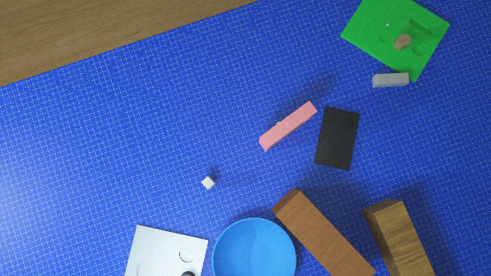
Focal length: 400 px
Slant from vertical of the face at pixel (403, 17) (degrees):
90
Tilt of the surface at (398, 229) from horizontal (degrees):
0
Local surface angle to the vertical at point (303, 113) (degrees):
90
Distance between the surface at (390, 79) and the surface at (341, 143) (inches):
7
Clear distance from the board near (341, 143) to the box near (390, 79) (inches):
3
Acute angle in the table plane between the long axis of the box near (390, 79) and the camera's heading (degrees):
89
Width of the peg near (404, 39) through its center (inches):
1
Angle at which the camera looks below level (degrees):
84
